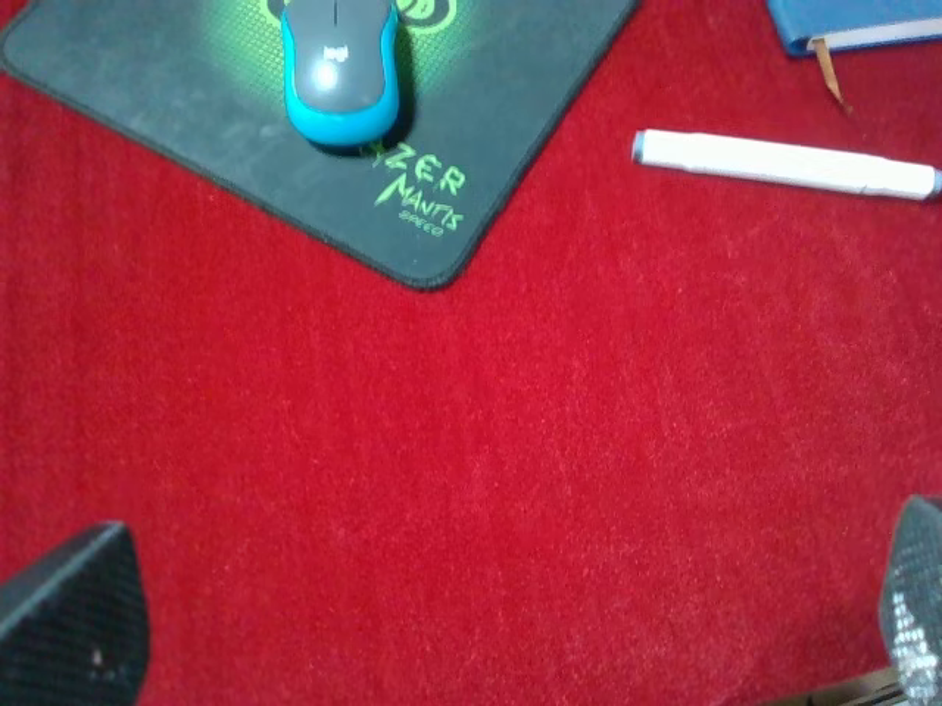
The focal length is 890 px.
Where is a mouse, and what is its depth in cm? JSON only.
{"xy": [342, 72], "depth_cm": 42.4}
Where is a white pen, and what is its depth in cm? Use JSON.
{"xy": [698, 153], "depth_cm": 44.7}
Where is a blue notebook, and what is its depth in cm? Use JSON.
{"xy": [845, 22], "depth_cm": 47.8}
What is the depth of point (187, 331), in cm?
41.2
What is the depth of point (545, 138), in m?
0.459
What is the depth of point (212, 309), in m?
0.417
